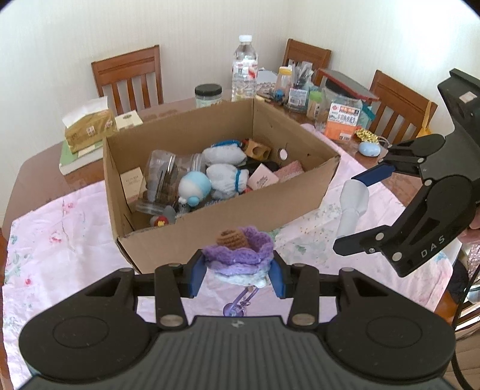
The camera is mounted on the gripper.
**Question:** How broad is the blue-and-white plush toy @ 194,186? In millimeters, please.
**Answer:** Just about 54 millimeters.

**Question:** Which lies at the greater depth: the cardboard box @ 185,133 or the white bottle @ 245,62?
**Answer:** The white bottle is more distant.

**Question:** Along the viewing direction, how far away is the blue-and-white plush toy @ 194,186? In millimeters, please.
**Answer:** 306 millimeters or so.

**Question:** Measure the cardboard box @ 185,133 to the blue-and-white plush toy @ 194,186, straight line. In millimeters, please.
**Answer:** Roughly 128 millimeters in a straight line.

